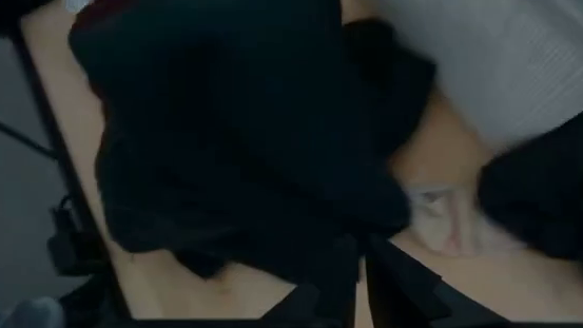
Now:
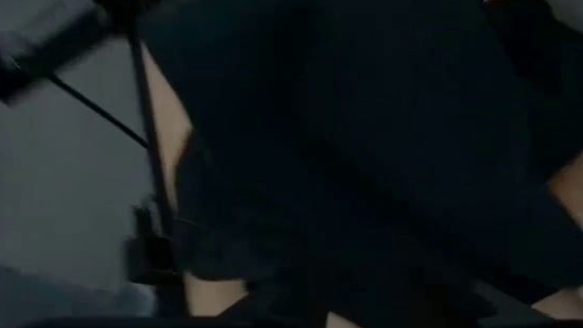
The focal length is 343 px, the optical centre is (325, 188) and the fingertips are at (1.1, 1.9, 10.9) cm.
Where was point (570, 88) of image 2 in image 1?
[398, 93]
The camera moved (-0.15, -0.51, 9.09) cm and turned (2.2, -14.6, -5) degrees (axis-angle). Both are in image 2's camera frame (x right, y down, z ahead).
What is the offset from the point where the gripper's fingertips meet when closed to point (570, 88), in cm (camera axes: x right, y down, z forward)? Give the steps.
In image 1: (398, 93)
Lens distortion: small
With the camera's turn undone = (398, 93) rotated by (-2.2, 14.6, 5) degrees = (504, 110)
Shift in x = 504 − 570 = -66 px
Pixels from centre = 504 − 325 = 179 px
Depth = (focal length × move right − pixels from centre × move ahead) ÷ shift = (343 × (-0.15) − 179 × 9.09) ÷ (-66) = (-51.45 − 1627.11) ÷ (-66) = -1678.56 ÷ (-66) = 25.4 cm
Right of the camera ≈ 18.3 cm
Down from the camera ≈ -7.6 cm
Offset = (right, down, depth) − fingertips = (18.3, -7.6, 25.4) − (1.1, 1.9, 10.9) = (17.2, -9.5, 14.5) cm
Between the fingers? no
